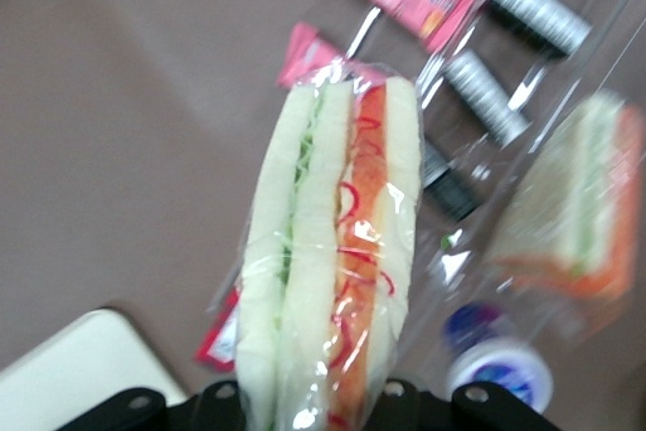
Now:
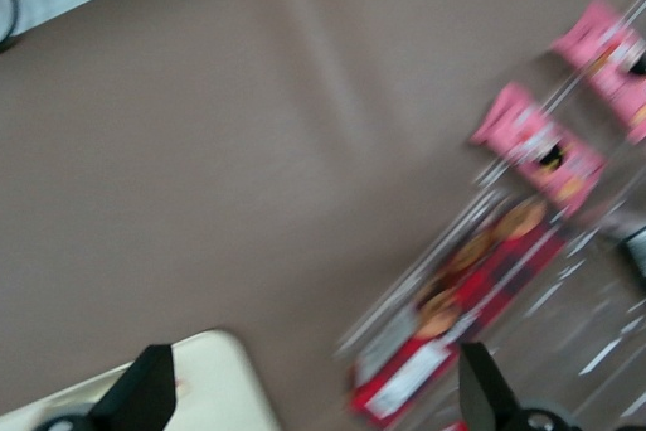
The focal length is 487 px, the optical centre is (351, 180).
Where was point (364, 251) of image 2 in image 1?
[217, 210]
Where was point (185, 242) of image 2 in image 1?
[54, 233]
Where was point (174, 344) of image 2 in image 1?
[68, 327]
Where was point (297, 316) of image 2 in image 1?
[171, 282]
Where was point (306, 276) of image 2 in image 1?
[170, 244]
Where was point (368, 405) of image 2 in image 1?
[209, 353]
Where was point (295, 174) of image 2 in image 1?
[136, 149]
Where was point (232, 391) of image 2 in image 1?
[129, 360]
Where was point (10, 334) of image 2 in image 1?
out of view
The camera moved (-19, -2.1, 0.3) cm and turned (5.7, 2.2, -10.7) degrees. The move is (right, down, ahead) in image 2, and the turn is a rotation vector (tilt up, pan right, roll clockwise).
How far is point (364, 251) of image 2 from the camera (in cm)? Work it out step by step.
Same point in image 1: (217, 210)
Lens distortion: small
Corrected for the turn = (217, 210) rotated by (-5.7, -2.2, 10.7) degrees = (188, 232)
Shift in x = 188 - 364 = -176 px
Pixels from centre = 188 - 351 = -163 px
Depth = (focal length * move right - pixels from centre * move ahead) / shift = (487 * (-19) - (-163) * 0.3) / (-176) = (-9253 - (-48.9)) / (-176) = -9204.1 / (-176) = 52.3 cm
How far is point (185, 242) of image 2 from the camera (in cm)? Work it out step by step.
Same point in image 1: (54, 233)
Lens distortion: small
Corrected for the turn = (54, 233) rotated by (-5.7, -2.2, 10.7) degrees = (15, 224)
Shift in x = 15 - 185 = -170 px
Pixels from centre = 15 - 351 = -336 px
Depth = (focal length * move right - pixels from centre * move ahead) / shift = (487 * (-19) - (-336) * 0.3) / (-170) = (-9253 - (-100.8)) / (-170) = -9152.2 / (-170) = 53.8 cm
